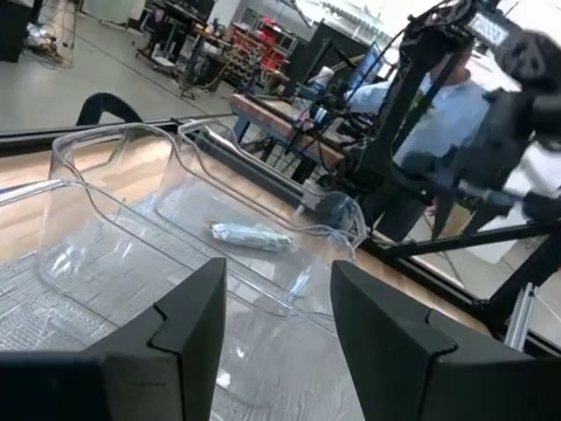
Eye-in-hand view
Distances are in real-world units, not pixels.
line length the spot at <431, 280> to the spot at <89, 40> ... 568.0 centimeters
the spot at <159, 331> z-depth ... 6.4 centimeters
straight-line distance the spot at <159, 331> to the spot at <166, 112> ... 412.4 centimeters
depth to the spot at <431, 280> ... 73.6 centimeters
depth at the spot at <281, 135> ... 186.2 centimeters
